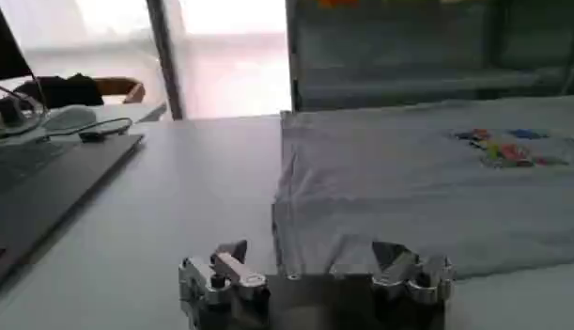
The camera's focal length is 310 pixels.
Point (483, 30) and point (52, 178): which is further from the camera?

Point (483, 30)

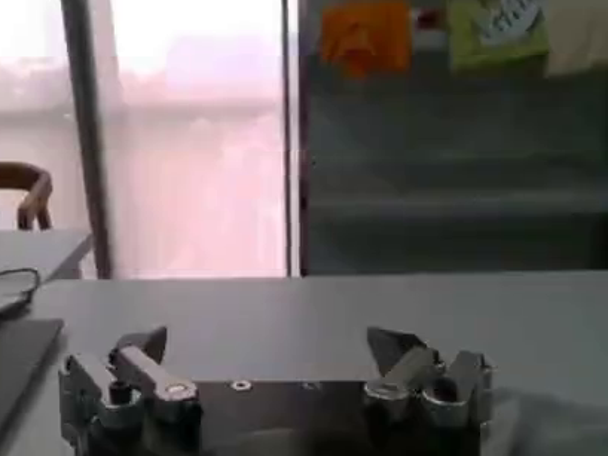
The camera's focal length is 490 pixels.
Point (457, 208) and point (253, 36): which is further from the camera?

Point (253, 36)

